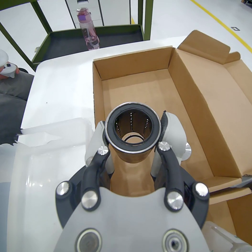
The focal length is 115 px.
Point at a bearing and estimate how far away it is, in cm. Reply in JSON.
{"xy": [134, 152], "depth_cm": 9.7}
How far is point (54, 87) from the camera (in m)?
0.347
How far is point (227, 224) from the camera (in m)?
0.182
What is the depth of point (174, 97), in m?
0.301
